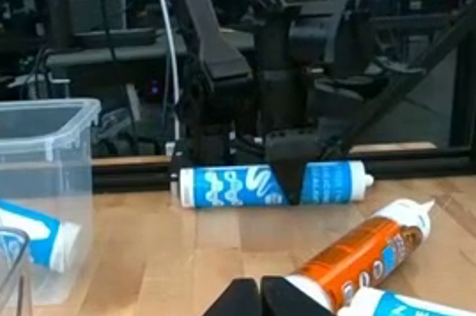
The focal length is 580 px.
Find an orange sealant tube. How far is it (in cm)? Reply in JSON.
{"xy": [358, 260], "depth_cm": 46.3}
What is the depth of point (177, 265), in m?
0.570
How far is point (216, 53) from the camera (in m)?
0.691
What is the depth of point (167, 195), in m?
0.777
